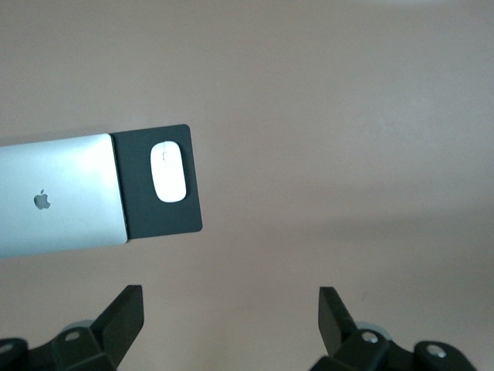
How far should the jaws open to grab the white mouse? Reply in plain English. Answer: Best guess: 5.9 centimeters.
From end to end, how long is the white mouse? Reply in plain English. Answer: Looks like 11.3 centimeters.
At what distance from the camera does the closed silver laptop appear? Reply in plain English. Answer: About 56.5 centimeters.
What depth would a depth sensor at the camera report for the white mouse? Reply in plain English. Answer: The depth is 56.2 centimeters.
